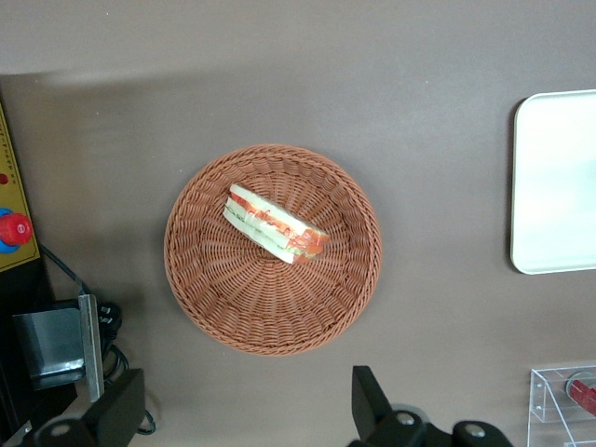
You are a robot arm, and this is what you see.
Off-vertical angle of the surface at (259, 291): 87°
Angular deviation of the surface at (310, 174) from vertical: 30°
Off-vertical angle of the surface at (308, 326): 33°
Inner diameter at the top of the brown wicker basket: 27.4cm
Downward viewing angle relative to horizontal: 80°
